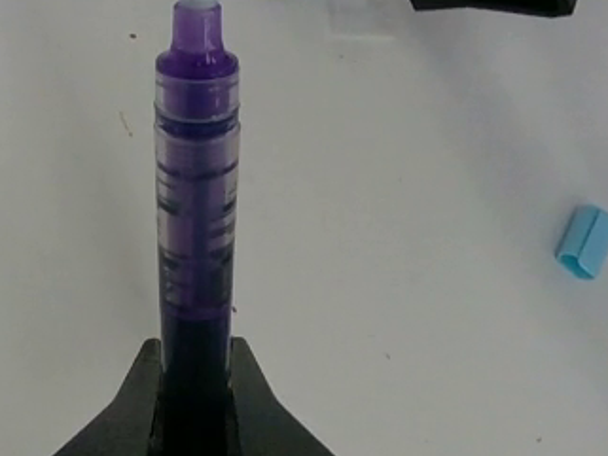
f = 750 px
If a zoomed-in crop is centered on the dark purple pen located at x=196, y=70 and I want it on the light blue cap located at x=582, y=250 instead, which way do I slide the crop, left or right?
right
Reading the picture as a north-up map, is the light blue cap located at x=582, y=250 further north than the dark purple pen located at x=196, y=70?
no
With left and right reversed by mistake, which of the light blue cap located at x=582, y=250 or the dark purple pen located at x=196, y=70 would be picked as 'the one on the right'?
the dark purple pen
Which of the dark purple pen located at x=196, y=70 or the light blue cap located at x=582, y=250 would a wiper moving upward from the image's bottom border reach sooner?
the light blue cap
